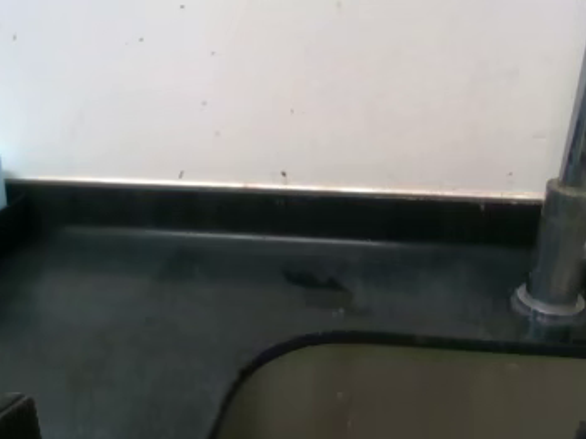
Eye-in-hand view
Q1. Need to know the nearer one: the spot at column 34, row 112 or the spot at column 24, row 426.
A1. the spot at column 24, row 426

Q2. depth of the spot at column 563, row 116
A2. ~453 mm

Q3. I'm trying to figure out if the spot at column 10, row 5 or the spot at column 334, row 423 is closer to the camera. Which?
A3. the spot at column 334, row 423

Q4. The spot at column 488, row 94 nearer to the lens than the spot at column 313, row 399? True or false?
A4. false

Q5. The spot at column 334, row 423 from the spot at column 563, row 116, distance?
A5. ~312 mm

